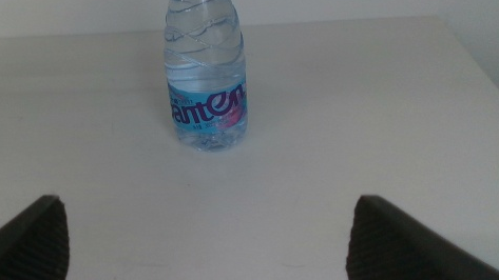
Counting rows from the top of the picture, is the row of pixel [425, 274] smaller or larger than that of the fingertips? The row number is larger for pixel [425, 274].
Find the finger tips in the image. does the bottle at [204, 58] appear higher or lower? The bottle at [204, 58] is higher in the image.
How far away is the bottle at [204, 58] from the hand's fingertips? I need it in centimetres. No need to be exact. 25 centimetres away.
